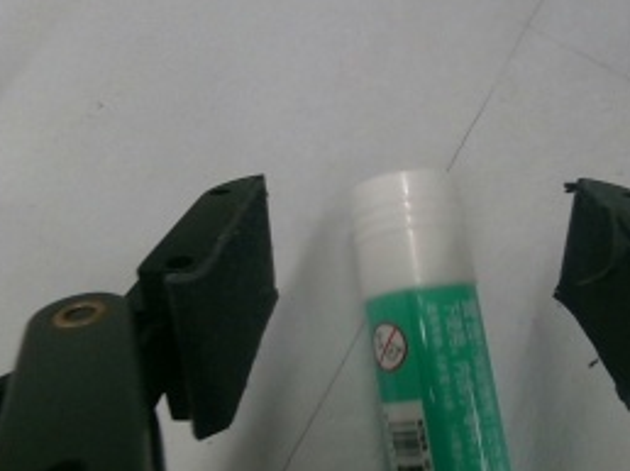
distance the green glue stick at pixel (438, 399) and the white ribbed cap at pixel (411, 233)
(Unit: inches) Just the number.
1.3
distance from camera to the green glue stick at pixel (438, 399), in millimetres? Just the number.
104
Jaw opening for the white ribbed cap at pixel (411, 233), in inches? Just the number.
0.9
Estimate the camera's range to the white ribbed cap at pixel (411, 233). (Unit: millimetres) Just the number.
110
